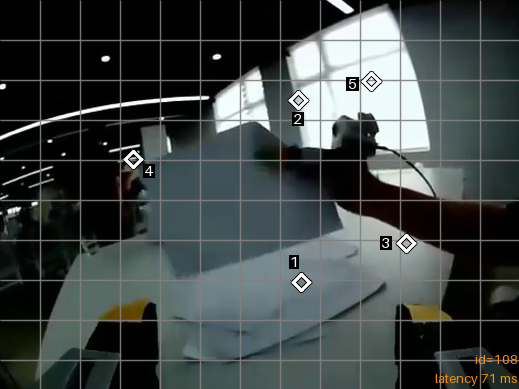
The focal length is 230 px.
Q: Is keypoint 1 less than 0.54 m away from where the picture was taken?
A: Yep.
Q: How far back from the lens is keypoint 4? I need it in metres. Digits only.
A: 5.32
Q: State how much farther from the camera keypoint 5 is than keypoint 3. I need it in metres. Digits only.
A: 1.65
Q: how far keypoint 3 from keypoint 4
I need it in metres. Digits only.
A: 6.20
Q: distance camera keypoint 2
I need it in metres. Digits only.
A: 2.99
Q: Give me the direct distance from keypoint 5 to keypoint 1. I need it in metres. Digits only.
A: 2.50
